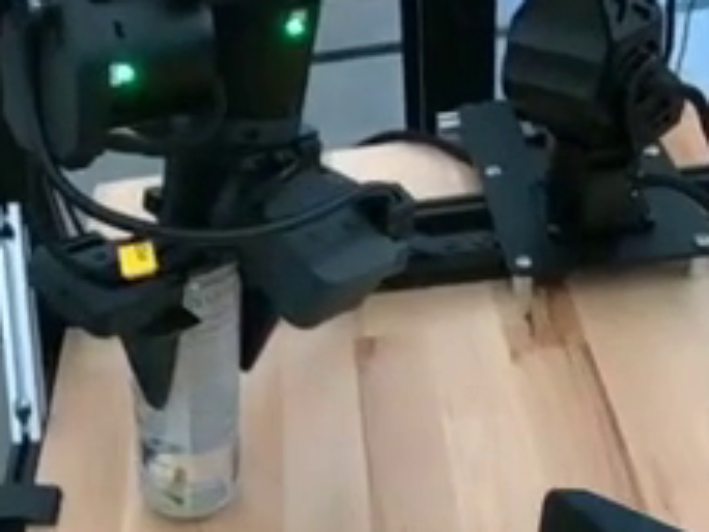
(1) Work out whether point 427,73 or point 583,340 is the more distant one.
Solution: point 427,73
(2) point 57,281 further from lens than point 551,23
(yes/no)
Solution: no
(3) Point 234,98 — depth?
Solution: 15.9 in
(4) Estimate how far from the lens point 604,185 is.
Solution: 26.3 in
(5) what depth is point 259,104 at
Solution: 16.1 in
